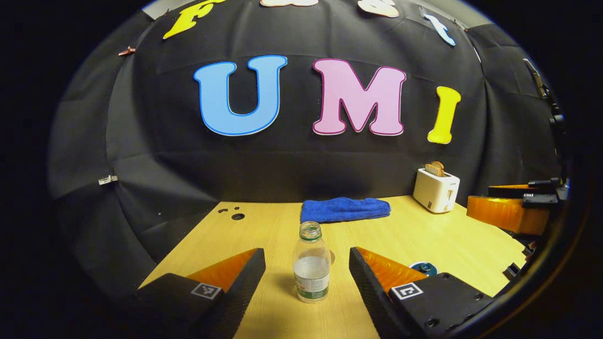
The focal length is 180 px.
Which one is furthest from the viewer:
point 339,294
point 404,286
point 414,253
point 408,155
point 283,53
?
point 408,155

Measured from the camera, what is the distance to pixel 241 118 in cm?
55.5

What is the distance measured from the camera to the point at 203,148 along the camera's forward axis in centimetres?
59.2

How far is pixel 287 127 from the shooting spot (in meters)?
0.584

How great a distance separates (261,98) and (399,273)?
1.989 ft

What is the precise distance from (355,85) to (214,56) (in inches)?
21.02

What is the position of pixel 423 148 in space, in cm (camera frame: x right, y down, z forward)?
(53.3, -10.5, 62.7)

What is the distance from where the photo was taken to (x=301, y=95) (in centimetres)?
54.3

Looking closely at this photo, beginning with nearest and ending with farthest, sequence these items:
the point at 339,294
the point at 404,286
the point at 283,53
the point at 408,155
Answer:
the point at 404,286
the point at 339,294
the point at 283,53
the point at 408,155

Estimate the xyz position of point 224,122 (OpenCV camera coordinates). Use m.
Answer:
(-0.270, -0.189, 0.554)

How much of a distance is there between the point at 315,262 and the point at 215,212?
583mm

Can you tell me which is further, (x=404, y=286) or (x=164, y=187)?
(x=164, y=187)

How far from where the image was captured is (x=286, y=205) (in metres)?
0.721

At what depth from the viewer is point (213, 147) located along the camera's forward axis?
59.6 cm

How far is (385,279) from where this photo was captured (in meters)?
0.088

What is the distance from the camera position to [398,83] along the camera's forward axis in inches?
20.56

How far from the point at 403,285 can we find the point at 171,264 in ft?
1.817

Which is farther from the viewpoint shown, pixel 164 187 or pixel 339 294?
pixel 164 187

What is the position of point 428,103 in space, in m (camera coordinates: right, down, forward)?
(0.538, -0.321, 0.547)

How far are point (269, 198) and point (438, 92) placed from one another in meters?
0.922

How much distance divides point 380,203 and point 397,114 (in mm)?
406

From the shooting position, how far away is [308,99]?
0.548m

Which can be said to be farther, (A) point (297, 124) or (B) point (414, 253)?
(A) point (297, 124)
